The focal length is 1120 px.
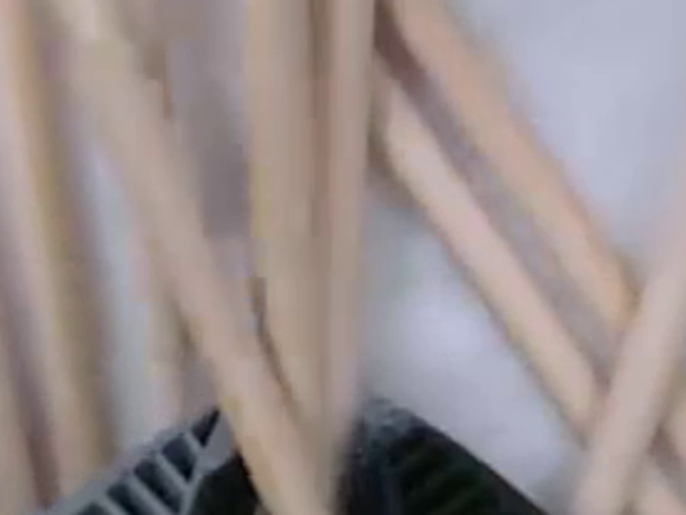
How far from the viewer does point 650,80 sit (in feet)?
0.358

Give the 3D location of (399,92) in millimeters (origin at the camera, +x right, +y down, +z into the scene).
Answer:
(6, -17, 115)

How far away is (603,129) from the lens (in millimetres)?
111

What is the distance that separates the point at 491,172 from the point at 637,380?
27 mm

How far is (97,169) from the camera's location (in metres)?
0.122

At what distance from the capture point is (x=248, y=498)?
0.403 ft

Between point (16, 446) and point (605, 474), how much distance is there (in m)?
0.066

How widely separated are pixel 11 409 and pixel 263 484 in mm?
32

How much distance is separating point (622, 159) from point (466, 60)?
1.8cm

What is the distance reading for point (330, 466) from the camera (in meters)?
0.119

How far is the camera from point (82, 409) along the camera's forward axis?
0.128 meters

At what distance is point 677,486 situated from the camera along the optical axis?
0.124 meters

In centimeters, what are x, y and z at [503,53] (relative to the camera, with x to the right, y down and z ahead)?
(1.6, -2.0, 11.0)

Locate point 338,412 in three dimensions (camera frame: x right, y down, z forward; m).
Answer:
(-0.001, 0.016, 0.118)

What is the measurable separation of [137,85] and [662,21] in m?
0.053

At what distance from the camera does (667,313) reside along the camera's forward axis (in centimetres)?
11.4

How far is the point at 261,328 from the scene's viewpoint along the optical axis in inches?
4.59
